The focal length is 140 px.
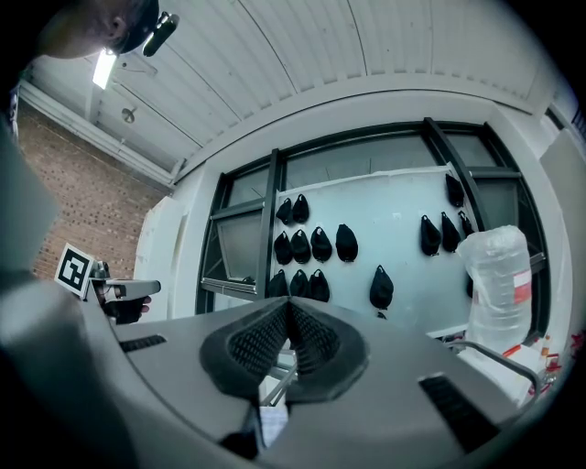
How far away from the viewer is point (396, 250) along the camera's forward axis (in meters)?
0.795

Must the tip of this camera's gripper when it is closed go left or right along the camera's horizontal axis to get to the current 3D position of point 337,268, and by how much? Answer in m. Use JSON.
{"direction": "right", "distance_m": 0.343}

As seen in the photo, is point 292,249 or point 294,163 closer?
point 292,249

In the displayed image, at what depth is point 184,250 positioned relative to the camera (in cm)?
130.0

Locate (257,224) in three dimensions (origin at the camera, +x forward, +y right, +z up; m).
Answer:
(1.450, -0.347, 0.054)

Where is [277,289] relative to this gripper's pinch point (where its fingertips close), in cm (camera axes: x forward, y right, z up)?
(87.3, -8.5, -39.4)

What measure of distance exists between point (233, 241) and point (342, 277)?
1.275m

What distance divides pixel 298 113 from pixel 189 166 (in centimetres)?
181.1

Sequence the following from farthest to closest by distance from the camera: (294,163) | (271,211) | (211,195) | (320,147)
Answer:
(211,195) > (294,163) > (320,147) > (271,211)

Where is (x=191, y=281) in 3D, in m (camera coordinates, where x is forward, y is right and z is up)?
(1.321, -1.115, -0.587)

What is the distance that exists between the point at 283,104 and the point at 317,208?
3.840 ft

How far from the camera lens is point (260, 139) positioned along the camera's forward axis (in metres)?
1.358

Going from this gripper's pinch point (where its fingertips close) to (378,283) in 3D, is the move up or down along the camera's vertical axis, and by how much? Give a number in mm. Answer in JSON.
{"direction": "down", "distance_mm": 266}

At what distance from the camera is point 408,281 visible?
70.3cm

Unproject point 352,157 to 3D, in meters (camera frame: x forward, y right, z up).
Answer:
(1.229, 0.620, 0.732)

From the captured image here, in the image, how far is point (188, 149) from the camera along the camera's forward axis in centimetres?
169.4

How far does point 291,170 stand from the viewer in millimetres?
1529

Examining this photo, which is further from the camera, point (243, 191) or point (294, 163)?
point (243, 191)

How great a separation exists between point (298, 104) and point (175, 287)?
7.372 feet

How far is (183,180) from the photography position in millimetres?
1994

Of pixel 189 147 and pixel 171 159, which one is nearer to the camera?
pixel 189 147

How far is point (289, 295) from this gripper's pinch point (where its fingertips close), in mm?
1030

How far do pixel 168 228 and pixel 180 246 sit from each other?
236 millimetres

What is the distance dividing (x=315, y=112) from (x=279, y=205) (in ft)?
3.142

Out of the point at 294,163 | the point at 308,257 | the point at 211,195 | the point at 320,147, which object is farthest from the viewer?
the point at 211,195

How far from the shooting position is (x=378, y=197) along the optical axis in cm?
94.5

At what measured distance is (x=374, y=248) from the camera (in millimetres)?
867
